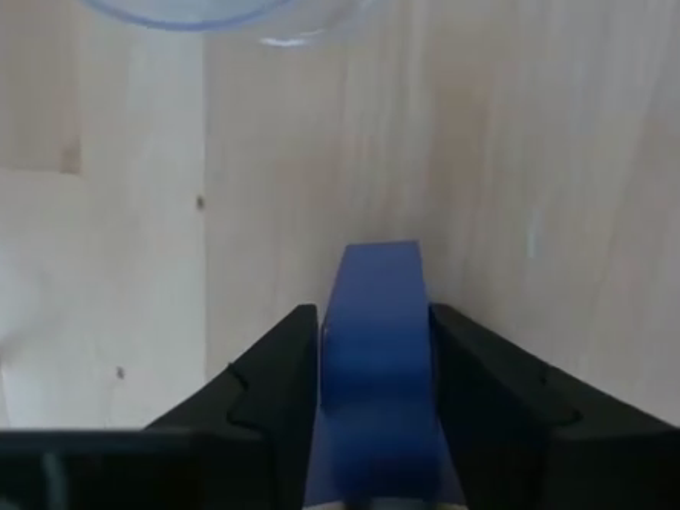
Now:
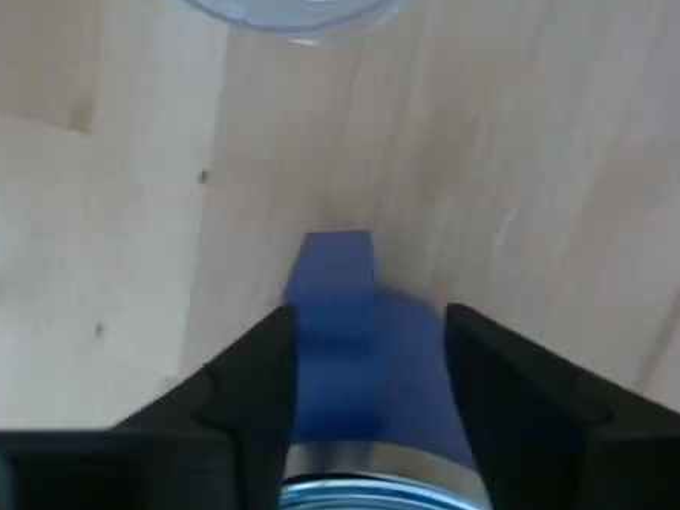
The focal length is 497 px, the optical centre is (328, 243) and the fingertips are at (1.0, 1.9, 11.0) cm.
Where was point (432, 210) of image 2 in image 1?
[452, 208]
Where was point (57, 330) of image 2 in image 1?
[79, 378]
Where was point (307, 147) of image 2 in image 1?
[303, 158]
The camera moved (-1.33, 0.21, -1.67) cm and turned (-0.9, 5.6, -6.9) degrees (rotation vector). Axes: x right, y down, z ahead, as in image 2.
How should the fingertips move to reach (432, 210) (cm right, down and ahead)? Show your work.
Same point in image 1: (452, 208)
Lens distortion: small
With the camera's turn undone = (452, 208) rotated by (0.9, -5.6, 6.9) degrees = (405, 213)
Disparity in x = 405 - 432 = -27 px
Pixels from centre = 405 - 328 = 77 px
Depth = (focal length * move right - pixels from centre * move ahead) / disparity = (497 * (-1.33) - 77 * (-1.67)) / (-27) = (-661.01 - (-128.59)) / (-27) = -532.42 / (-27) = 19.7 cm
Right of the camera = (x - centre x) * depth / focal length = (432 - 328) * 19.7 / 497 = 4.1 cm
Down from the camera = (y - centre y) * depth / focal length = (210 - 243) * 19.7 / 497 = -1.3 cm
Offset = (right, down, depth) - fingertips = (4.1, -1.3, 19.7) - (1.0, 1.9, 11.0) = (3.1, -3.2, 8.7) cm
Would closing now pinch that exact spot? no
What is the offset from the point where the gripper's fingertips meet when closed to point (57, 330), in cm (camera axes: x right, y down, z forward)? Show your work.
Same point in image 1: (79, 378)
Lens distortion: small
With the camera's turn undone = (79, 378) rotated by (0.9, -5.6, 6.9) degrees = (1, 342)
Disparity in x = 1 - 57 = -56 px
Pixels from centre = 1 - 328 = -327 px
Depth = (focal length * move right - pixels from centre * move ahead) / disparity = (497 * (-1.33) - (-327) * (-1.67)) / (-56) = (-661.01 - 546.09) / (-56) = -1207.1 / (-56) = 21.6 cm
Right of the camera = (x - centre x) * depth / focal length = (57 - 328) * 21.6 / 497 = -11.8 cm
Down from the camera = (y - centre y) * depth / focal length = (330 - 243) * 21.6 / 497 = 3.8 cm
Offset = (right, down, depth) - fingertips = (-11.8, 3.8, 21.6) - (1.0, 1.9, 11.0) = (-12.8, 1.9, 10.6) cm
Would closing now pinch that exact spot? no
